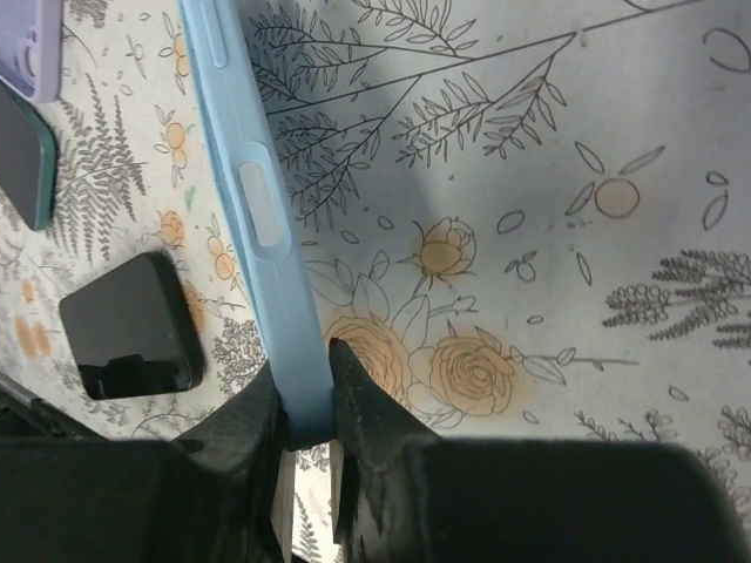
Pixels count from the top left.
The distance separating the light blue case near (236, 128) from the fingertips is 0.071 m.
